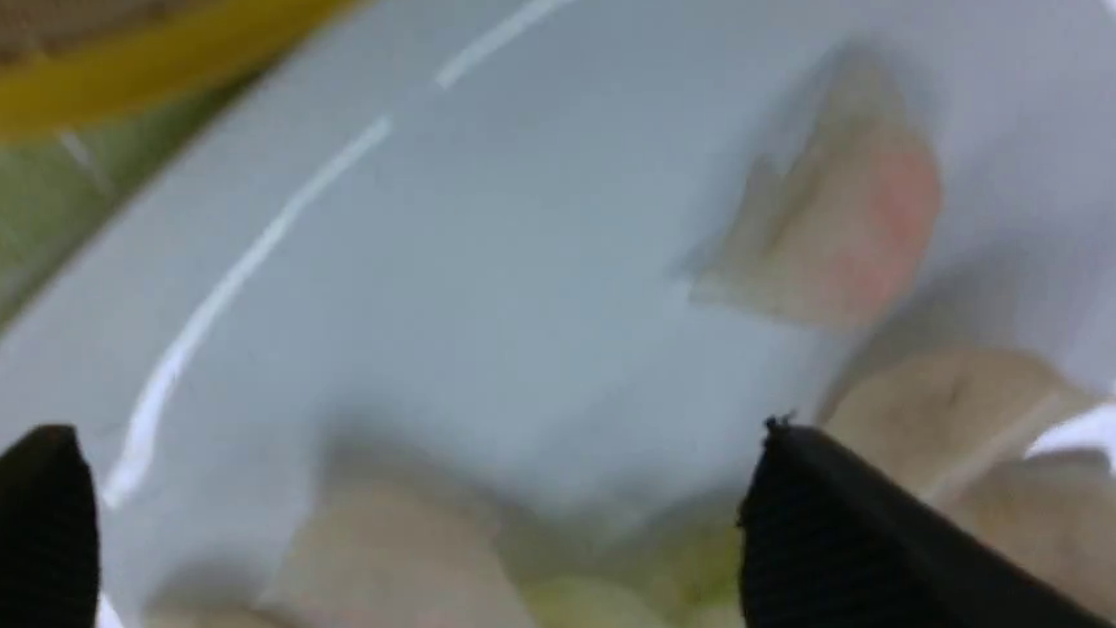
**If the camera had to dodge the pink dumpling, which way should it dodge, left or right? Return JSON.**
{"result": "left"}

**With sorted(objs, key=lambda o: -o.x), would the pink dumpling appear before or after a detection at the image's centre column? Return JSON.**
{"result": "before"}

